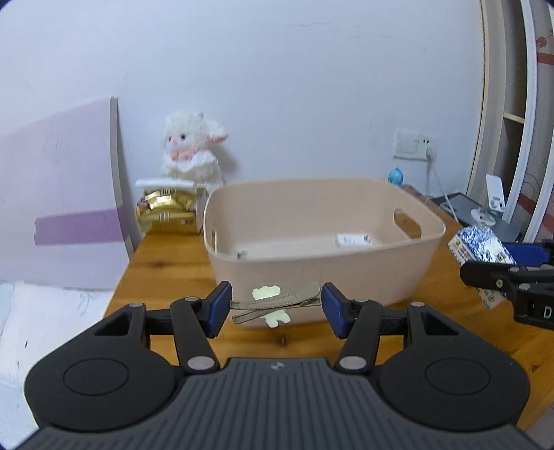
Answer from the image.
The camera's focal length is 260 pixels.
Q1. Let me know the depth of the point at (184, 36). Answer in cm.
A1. about 47.4 centimeters

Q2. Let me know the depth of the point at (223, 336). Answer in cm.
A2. about 27.7 centimeters

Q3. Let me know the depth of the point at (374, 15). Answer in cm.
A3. about 49.0 centimeters

